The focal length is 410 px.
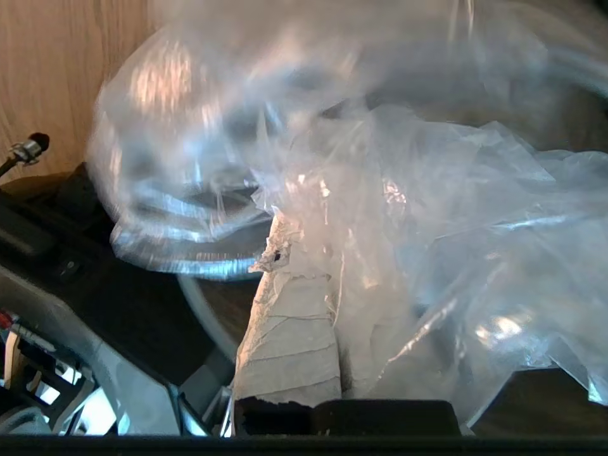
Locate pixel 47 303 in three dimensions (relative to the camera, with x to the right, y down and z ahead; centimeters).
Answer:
(-25.9, 7.6, 39.7)

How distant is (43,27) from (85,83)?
8.2 cm

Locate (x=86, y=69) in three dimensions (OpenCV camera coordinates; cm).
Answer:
(-29.1, -21.2, 53.0)

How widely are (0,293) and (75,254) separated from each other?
0.096m

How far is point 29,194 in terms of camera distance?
50.4 centimetres

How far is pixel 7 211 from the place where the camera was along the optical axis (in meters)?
0.444

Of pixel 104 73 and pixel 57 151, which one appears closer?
pixel 104 73

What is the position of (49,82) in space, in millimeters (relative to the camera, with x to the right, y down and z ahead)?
(-368, -210, 569)

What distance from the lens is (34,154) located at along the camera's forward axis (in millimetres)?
492

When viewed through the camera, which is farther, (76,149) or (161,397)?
(76,149)

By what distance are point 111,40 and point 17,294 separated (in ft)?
1.038

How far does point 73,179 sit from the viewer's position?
1.696 ft

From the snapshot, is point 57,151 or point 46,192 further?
point 57,151

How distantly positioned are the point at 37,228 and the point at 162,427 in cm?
27.9

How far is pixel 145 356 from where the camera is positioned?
0.432 metres

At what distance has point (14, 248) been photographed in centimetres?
41.5

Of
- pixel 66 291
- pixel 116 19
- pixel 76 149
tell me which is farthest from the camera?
pixel 76 149

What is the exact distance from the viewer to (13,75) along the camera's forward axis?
1.936ft

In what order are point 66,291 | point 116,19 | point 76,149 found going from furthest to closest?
point 76,149, point 116,19, point 66,291

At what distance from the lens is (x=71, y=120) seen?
0.596 metres

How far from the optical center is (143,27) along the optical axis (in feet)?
1.522

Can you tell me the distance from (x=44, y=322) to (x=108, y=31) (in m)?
0.348

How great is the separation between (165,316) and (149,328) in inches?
1.04
